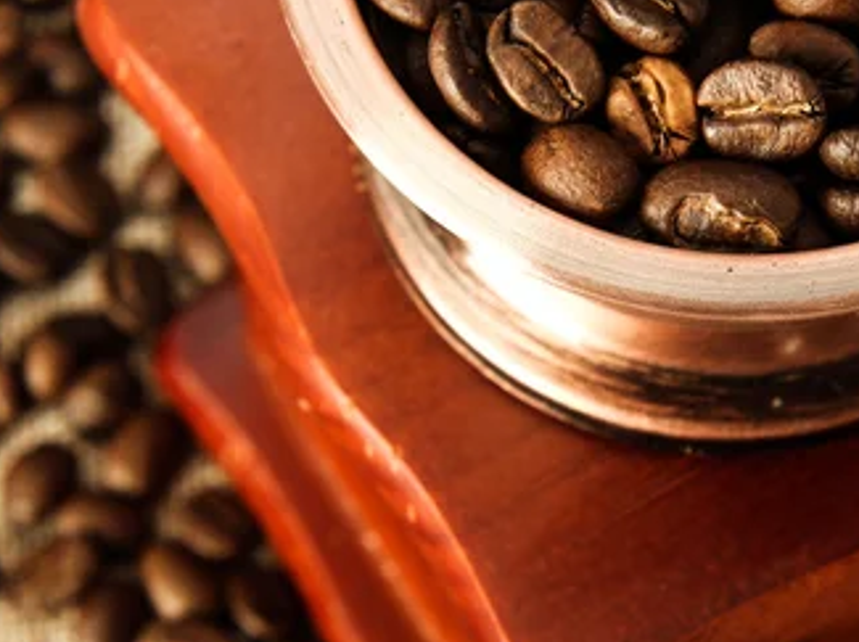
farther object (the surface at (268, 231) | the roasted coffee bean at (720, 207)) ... The surface at (268, 231)
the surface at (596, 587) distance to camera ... 9.9 inches
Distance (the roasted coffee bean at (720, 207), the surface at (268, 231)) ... 2.2 inches
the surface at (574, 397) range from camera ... 9.9 inches
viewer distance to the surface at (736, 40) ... 9.3 inches
